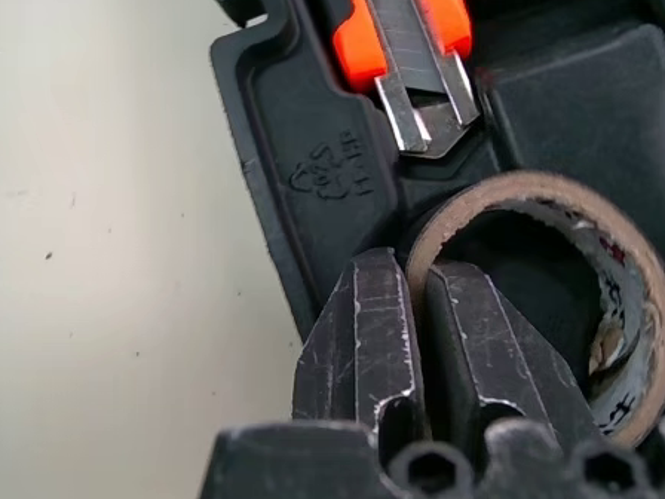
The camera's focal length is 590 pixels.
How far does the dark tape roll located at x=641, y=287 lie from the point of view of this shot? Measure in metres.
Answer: 0.092
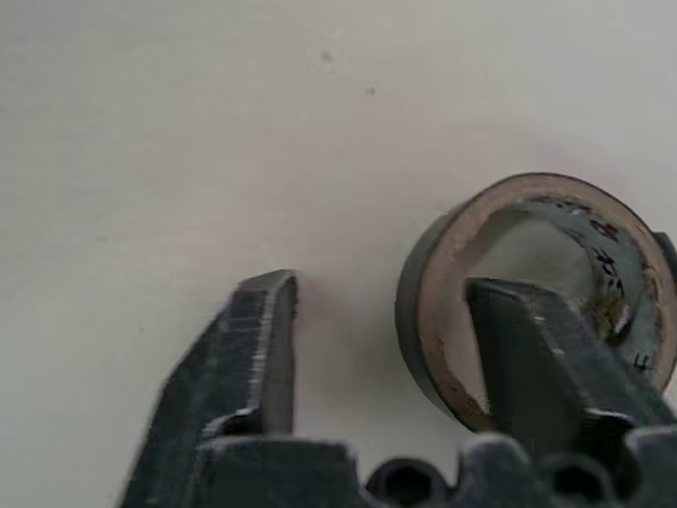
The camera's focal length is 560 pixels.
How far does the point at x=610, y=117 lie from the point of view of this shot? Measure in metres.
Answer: 0.120
